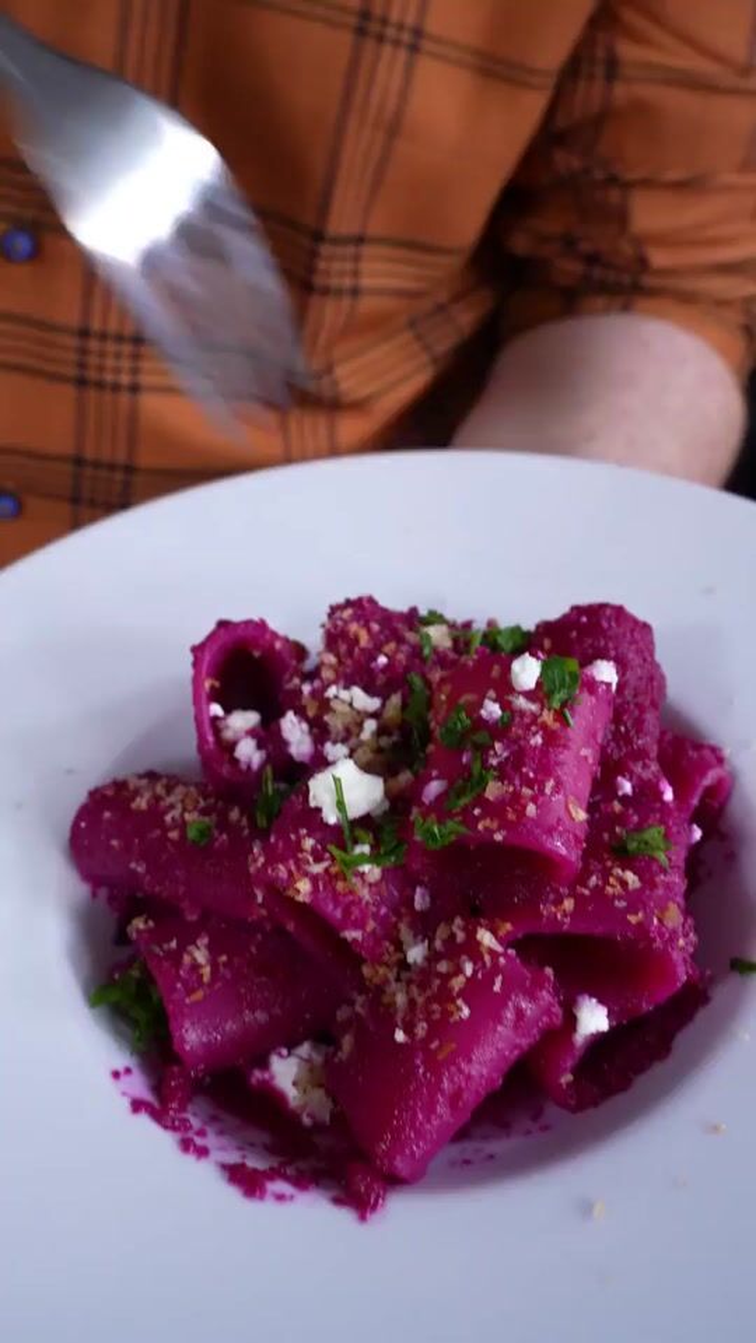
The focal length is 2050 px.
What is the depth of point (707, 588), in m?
0.49
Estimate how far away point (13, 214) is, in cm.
53.6
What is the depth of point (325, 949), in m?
0.42
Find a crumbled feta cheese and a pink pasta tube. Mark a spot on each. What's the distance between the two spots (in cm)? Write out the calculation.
Crumbled feta cheese: pixel (303, 1082), depth ~ 42.1 cm
Pink pasta tube: pixel (436, 1047), depth ~ 39.7 cm
Gap across the image ~ 2.9 cm
Depth gap = 42.1 - 39.7 = 2.4 cm
Distance = sqrt(gap across the image**2 + depth gap**2) = sqrt(2.9**2 + 2.4**2) = 3.8 cm
